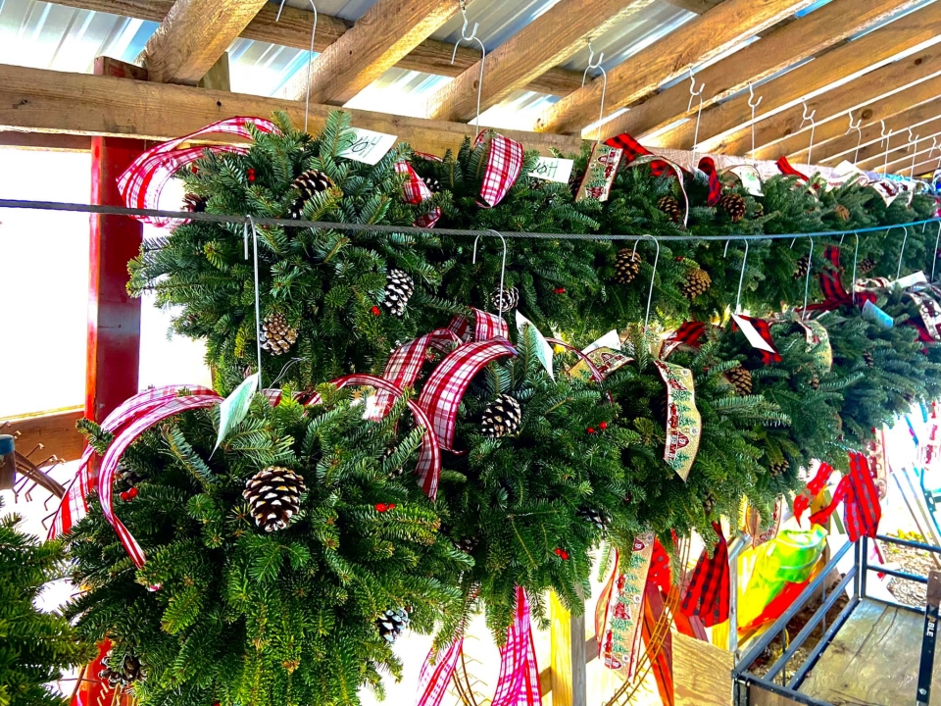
Does the pine cone at (273, 496) stretch wider than 0.1 m? no
What length does the handwritten price tag at (369, 146) have? Round it. 0.1 m
Is the handwritten price tag at (369, 146)'s width bigger than 0.026 m? yes
Which one is farther, camera-wise: the metal s-hook at (482, 57) or the white tag at (541, 342)? the metal s-hook
